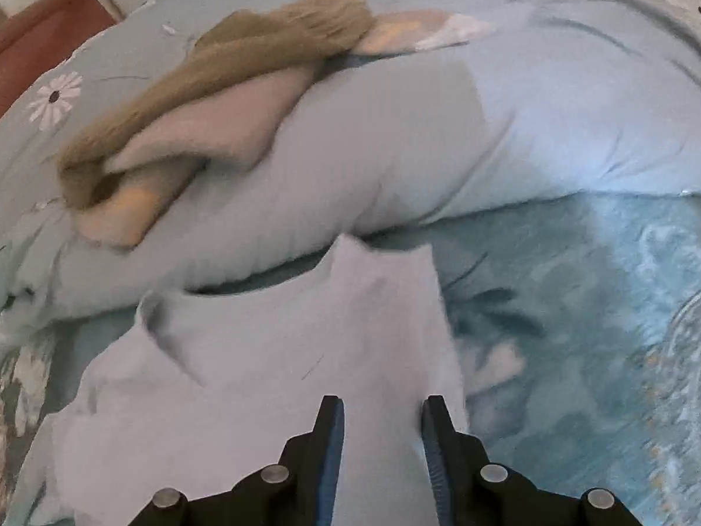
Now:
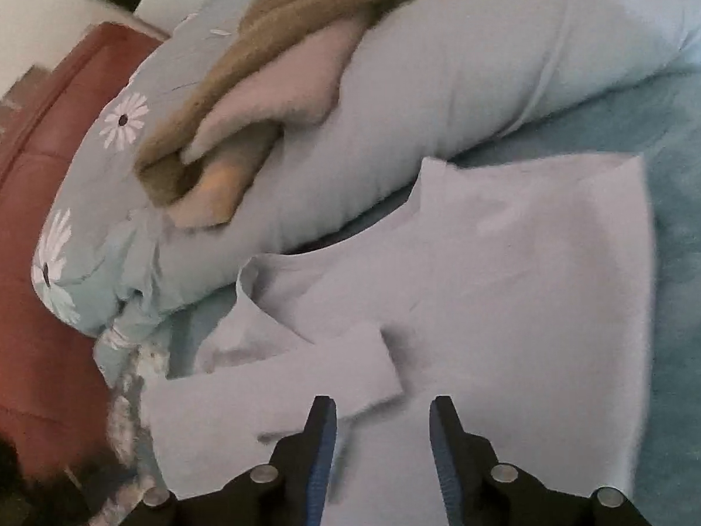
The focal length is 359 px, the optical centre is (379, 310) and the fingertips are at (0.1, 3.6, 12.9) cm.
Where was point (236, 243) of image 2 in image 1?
[140, 270]
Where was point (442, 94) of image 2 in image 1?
[371, 173]
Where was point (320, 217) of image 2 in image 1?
[229, 264]
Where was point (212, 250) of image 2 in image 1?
[114, 270]
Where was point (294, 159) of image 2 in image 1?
[215, 199]
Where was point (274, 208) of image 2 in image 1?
[184, 244]
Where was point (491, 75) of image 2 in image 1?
[423, 165]
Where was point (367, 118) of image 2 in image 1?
[295, 177]
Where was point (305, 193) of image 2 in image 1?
[219, 237]
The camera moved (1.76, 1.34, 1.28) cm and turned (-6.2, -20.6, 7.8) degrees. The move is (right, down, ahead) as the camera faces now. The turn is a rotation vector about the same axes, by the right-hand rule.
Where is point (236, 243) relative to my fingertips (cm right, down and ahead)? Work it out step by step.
Match in image 1: (140, 270)
Lens distortion: too large to triangulate
Estimated depth ~ 26.9 cm
Right of the camera ~ -11.5 cm
Down from the camera ~ -5.4 cm
Offset = (right, down, depth) - fingertips = (-11.5, -5.4, 26.9) - (0.1, 3.6, 12.9) = (-11.6, -9.0, 14.0) cm
If I closed now, would that point be between the fingertips? no
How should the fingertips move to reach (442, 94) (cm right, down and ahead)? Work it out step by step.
Match in image 1: (371, 173)
Lens distortion: too large to triangulate
Estimated depth ~ 15.8 cm
Right of the camera ~ 3.2 cm
Down from the camera ~ -11.1 cm
Offset = (right, down, depth) - fingertips = (3.2, -11.1, 15.8) - (0.1, 3.6, 12.9) = (3.1, -14.7, 2.9) cm
If I closed now, would that point be between the fingertips? no
